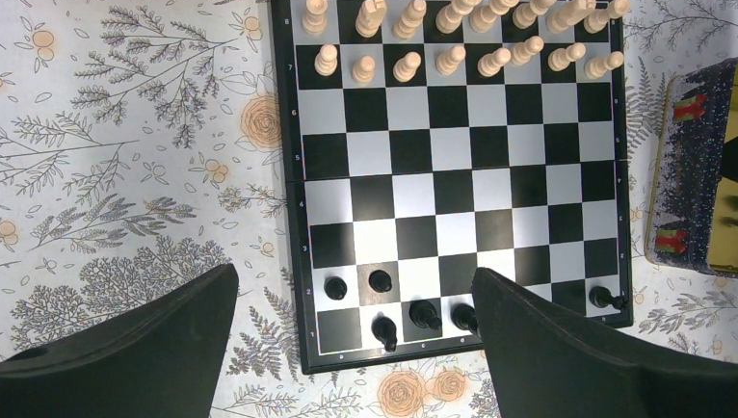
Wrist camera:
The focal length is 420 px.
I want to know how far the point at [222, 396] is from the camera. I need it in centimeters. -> About 30.2 centimeters
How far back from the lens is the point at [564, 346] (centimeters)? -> About 8.3 centimeters
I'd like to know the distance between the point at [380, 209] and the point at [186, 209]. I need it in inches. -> About 5.5 inches
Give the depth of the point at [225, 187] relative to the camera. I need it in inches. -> About 11.8 inches
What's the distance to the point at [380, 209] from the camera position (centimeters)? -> About 30.6 centimeters
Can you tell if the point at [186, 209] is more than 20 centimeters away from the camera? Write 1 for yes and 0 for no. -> 1
